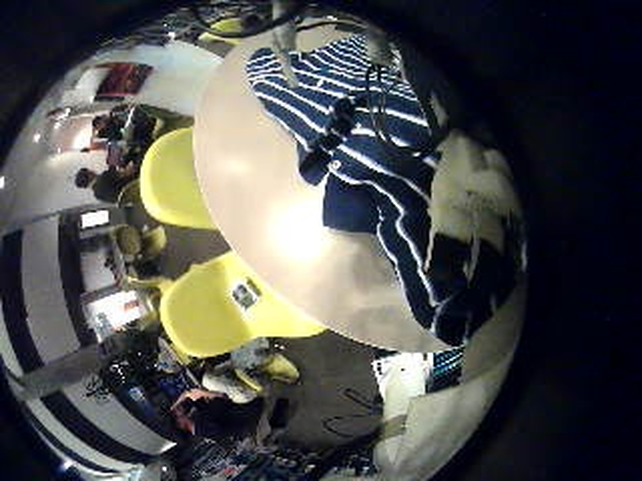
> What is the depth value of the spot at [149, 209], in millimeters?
402 millimeters
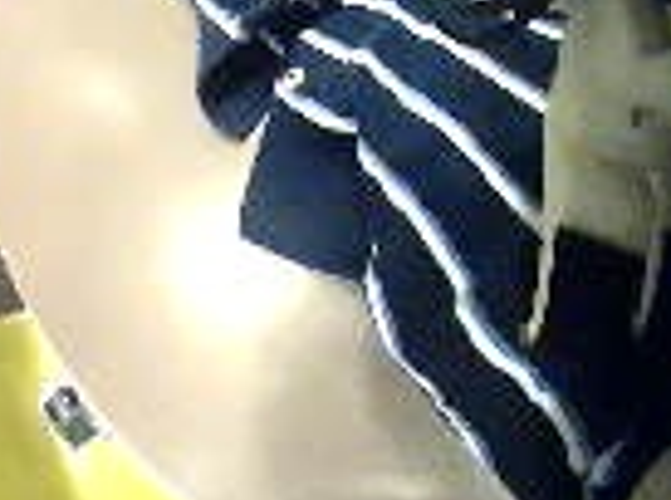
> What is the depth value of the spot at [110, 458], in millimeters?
527 millimeters
